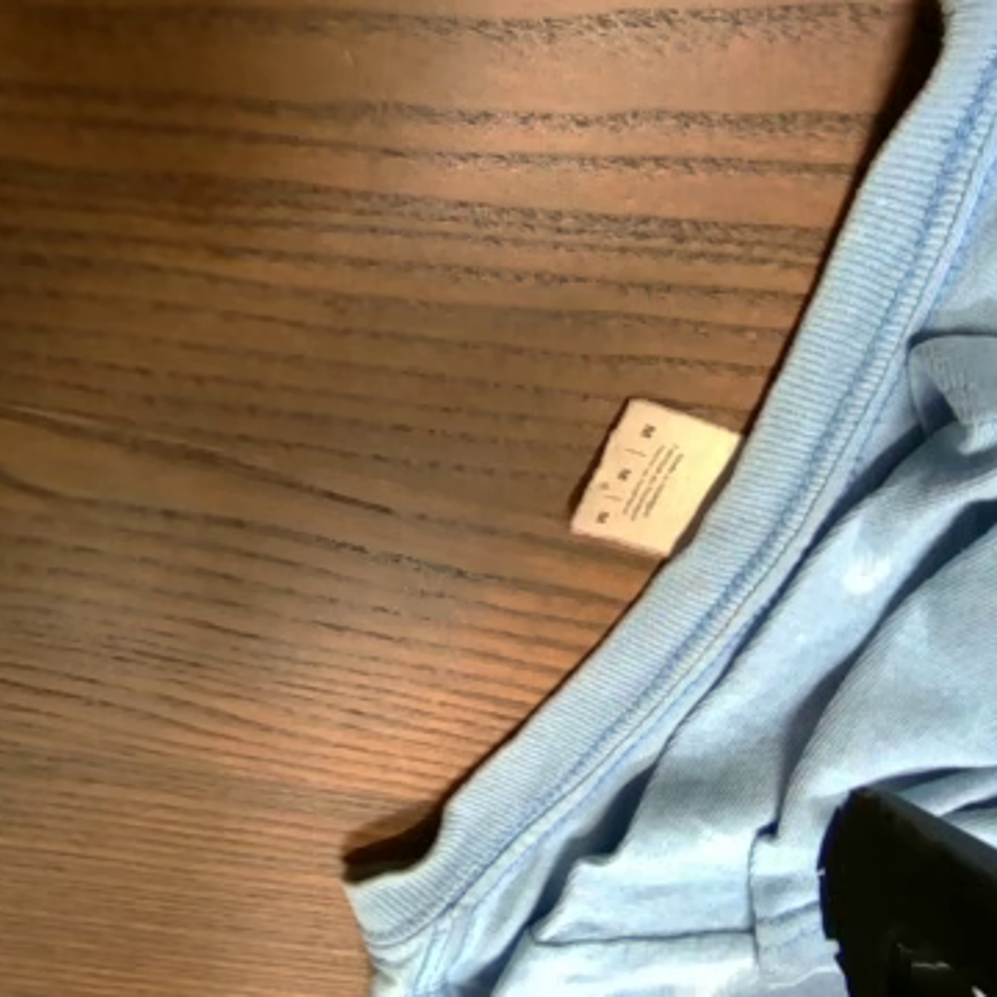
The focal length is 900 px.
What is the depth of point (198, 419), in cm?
15.3
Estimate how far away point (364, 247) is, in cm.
14.2
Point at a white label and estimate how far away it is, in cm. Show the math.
Pixel: (668, 452)
Opposite edges: (627, 543), (685, 414)
Apparent size = √((685 − 627)² + (543 − 414)²) = 141 px
Physical size ≈ 2.6 cm
Distance = focal length × physical size ÷ apparent size = 900 × 2.6 ÷ 141 = 16.6 cm
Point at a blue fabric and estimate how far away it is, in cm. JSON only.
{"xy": [959, 621], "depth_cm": 16.5}
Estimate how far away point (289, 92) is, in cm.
13.1
